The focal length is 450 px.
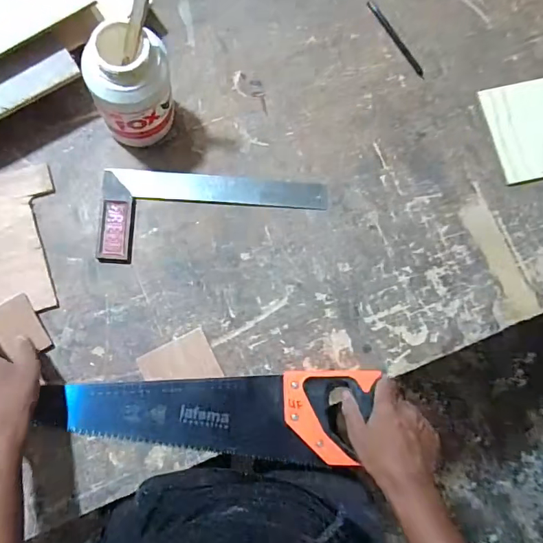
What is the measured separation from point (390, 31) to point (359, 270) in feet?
1.161

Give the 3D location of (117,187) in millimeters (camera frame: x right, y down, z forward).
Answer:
(-205, -111, 577)

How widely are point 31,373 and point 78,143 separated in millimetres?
310

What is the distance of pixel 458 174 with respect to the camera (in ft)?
2.187

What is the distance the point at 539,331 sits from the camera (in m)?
1.480

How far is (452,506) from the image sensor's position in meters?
1.428

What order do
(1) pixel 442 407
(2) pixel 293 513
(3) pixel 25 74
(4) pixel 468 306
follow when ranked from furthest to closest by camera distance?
(1) pixel 442 407, (4) pixel 468 306, (3) pixel 25 74, (2) pixel 293 513

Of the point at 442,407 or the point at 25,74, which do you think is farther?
the point at 442,407

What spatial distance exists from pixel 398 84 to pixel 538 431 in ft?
4.181

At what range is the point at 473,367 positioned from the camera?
145.6 centimetres

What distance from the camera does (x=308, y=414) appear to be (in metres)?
0.573

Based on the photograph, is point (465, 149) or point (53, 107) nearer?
point (53, 107)

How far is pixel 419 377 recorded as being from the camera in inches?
56.41

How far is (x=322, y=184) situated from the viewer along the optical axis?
63.4cm

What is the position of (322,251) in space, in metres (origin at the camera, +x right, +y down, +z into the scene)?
(0.065, -0.027, 0.623)

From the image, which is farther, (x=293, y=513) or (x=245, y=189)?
(x=245, y=189)

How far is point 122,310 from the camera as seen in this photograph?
1.872 ft

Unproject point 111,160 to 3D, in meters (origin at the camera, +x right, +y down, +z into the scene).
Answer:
(-0.218, -0.150, 0.583)

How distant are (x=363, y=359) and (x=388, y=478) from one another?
14.5 cm

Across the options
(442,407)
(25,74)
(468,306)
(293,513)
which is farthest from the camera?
(442,407)

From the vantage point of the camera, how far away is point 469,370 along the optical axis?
1454 millimetres

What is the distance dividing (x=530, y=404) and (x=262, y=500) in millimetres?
1295

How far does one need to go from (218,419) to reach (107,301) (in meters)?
0.208
